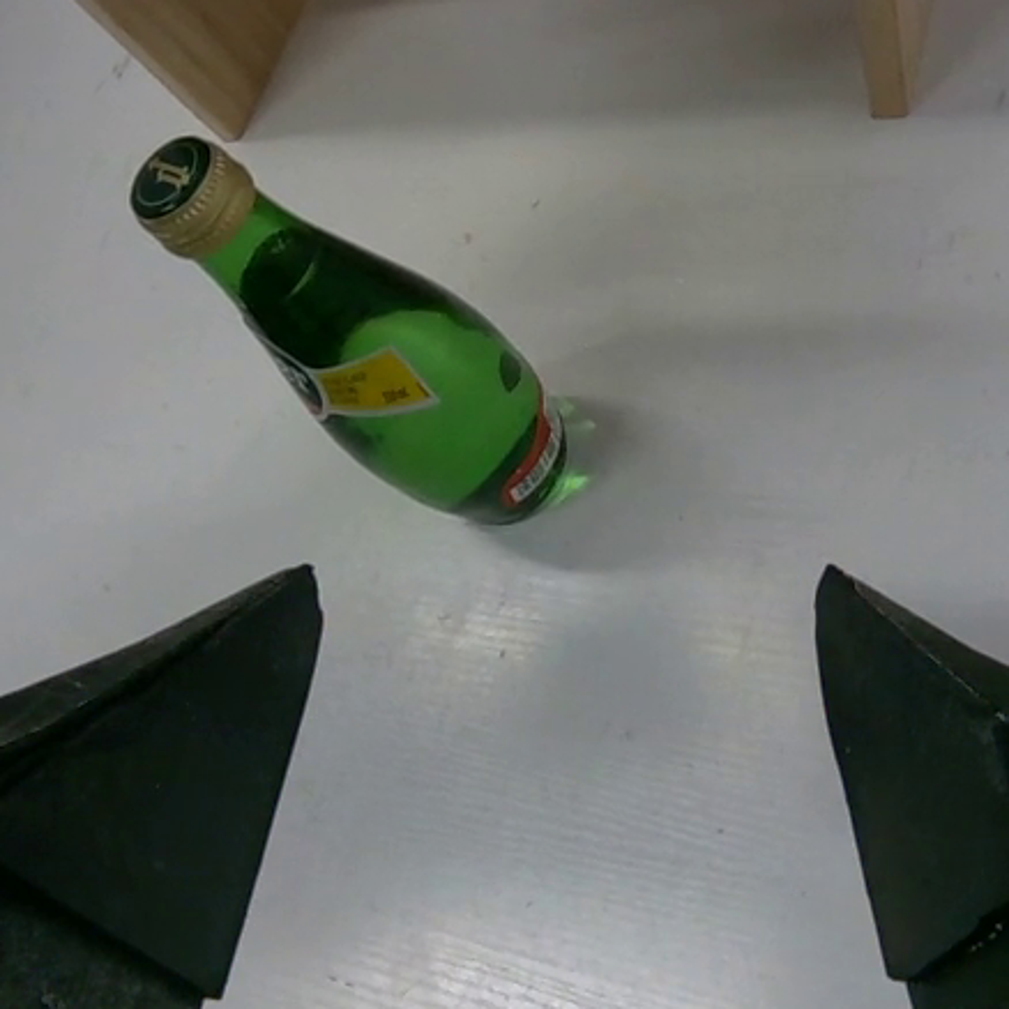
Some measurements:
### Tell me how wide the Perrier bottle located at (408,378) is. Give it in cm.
Something like 4.8 centimeters.

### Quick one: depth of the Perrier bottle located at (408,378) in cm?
Approximately 27.8 centimeters.

